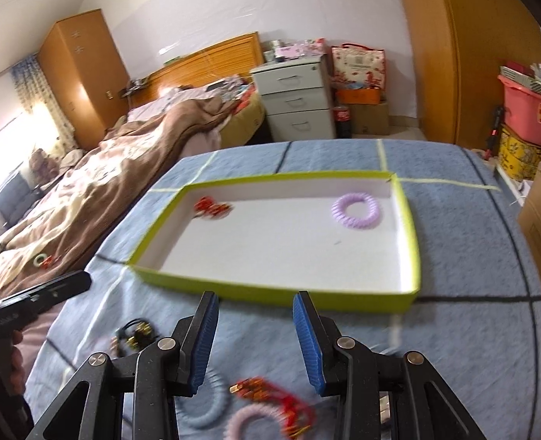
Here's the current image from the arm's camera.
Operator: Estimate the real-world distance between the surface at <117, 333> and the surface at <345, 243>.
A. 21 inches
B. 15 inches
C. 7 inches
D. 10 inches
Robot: D.
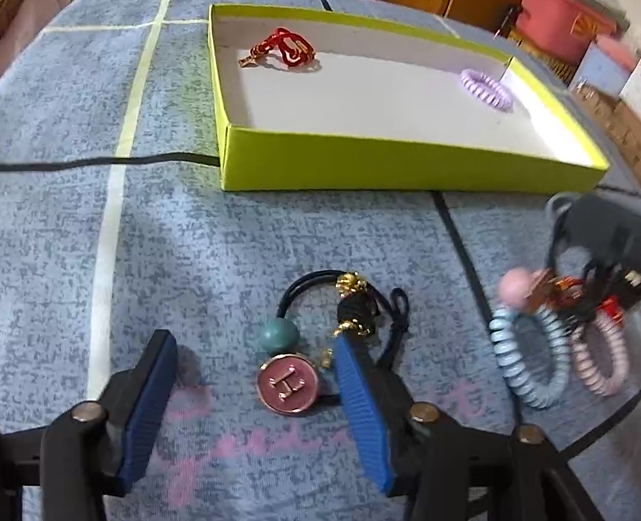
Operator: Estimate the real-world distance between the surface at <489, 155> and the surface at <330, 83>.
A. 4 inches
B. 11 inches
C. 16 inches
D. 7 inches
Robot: A.
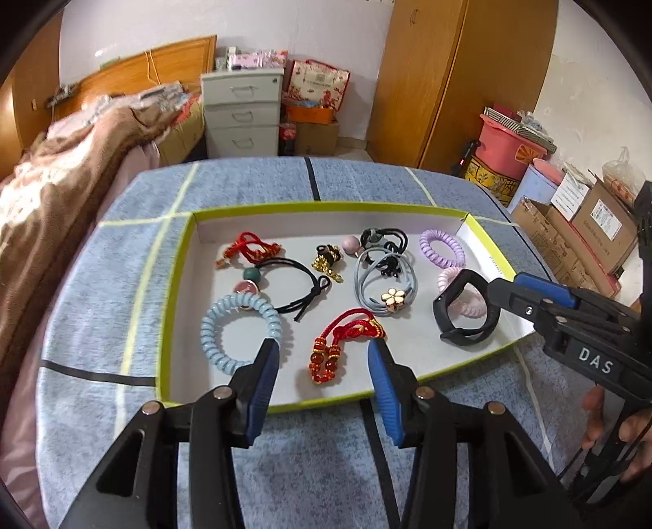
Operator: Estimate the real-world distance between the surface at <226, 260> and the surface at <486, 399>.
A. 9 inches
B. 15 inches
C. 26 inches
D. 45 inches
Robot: A.
